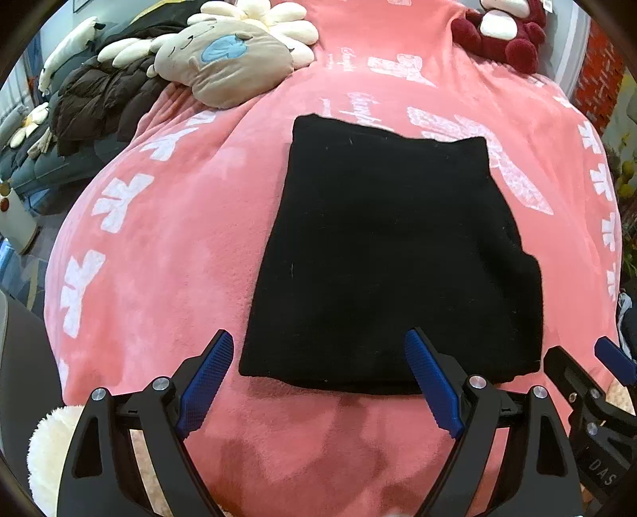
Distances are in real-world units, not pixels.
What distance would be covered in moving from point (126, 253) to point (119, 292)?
56 mm

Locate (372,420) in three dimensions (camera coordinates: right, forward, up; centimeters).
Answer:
(3.4, 13.4, -10.0)

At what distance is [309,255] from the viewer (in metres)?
0.151

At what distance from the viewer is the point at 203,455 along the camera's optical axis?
0.379 feet

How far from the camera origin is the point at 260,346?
0.409 feet

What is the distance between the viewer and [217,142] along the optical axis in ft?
1.178

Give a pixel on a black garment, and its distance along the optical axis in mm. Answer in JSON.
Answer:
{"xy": [390, 254], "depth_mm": 155}

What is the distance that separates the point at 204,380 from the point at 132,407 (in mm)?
31

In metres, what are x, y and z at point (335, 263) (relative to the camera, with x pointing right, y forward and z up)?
(0.009, 0.149, 0.002)

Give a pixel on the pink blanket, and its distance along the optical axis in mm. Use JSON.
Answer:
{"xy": [167, 247], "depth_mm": 219}

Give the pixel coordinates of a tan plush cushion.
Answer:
[226, 59]

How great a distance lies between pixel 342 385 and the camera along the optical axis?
0.141 metres

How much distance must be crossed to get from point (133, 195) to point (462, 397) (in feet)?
1.348

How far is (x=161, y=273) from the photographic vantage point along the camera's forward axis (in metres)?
0.201

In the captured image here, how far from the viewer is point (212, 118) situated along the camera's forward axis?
1.384 ft

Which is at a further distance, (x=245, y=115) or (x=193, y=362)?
(x=245, y=115)

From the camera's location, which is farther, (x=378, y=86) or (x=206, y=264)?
(x=378, y=86)

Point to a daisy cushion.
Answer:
(270,24)

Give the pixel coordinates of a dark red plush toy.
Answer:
[506,31]

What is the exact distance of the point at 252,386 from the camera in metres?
0.145

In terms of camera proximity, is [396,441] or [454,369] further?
[396,441]

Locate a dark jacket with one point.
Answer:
(99, 99)

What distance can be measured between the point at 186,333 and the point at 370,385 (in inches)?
5.50
